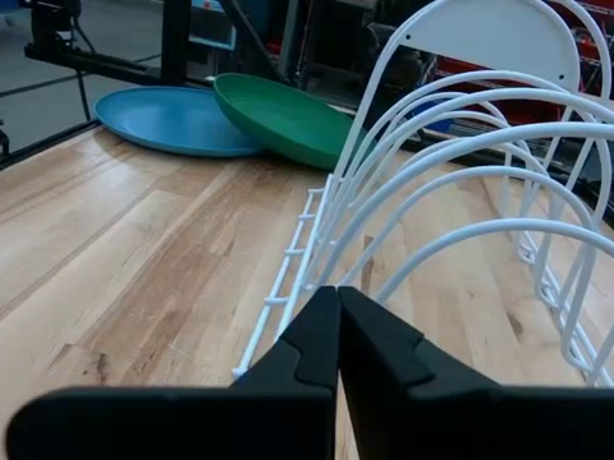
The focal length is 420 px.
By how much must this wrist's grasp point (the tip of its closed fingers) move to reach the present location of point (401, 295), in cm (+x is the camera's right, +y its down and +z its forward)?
(7.3, 3.8, 24.9)

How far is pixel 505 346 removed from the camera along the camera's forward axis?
33.2 centimetres

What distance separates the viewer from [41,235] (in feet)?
1.065

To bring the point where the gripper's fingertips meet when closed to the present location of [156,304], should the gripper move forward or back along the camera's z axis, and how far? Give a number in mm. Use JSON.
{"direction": "forward", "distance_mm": 180}

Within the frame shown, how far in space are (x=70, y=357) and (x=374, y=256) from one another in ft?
0.878

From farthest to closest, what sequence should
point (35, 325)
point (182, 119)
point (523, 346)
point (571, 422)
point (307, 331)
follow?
point (182, 119)
point (523, 346)
point (35, 325)
point (307, 331)
point (571, 422)

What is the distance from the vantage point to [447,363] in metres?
0.067

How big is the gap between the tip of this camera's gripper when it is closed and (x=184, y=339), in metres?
0.190

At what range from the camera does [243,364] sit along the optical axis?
0.853 feet

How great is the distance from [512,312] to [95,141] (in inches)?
19.36

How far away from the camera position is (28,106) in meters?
2.535

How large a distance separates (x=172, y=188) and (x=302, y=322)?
384mm

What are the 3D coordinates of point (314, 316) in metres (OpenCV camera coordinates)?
(0.001, 0.018, 0.085)

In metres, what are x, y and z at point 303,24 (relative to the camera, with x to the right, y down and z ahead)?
(-0.022, -1.338, 2.696)

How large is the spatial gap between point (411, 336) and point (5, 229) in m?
0.357

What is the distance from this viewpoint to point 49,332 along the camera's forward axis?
253 millimetres

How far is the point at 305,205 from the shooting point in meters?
0.466

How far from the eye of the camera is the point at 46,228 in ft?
1.096

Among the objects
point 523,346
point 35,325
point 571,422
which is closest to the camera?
point 571,422

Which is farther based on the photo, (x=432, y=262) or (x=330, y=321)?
(x=432, y=262)

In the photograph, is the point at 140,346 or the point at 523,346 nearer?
the point at 140,346

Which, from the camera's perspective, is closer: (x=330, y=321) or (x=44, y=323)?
(x=330, y=321)

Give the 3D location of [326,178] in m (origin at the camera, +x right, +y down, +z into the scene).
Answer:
(0.025, -0.067, 0.542)

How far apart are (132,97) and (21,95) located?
107.37 inches

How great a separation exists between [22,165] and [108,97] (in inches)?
7.92

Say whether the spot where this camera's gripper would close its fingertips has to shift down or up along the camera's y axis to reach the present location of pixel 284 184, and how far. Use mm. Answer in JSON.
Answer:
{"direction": "up", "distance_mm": 74}

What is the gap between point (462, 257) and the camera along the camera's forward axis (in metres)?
0.439
